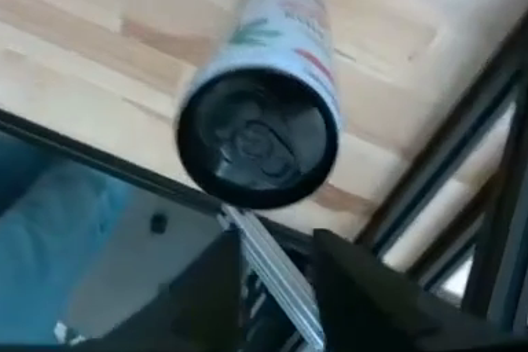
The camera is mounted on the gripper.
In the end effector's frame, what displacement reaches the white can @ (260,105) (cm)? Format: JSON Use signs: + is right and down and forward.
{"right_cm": -0.5, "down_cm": -2.6, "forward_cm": 4.7}
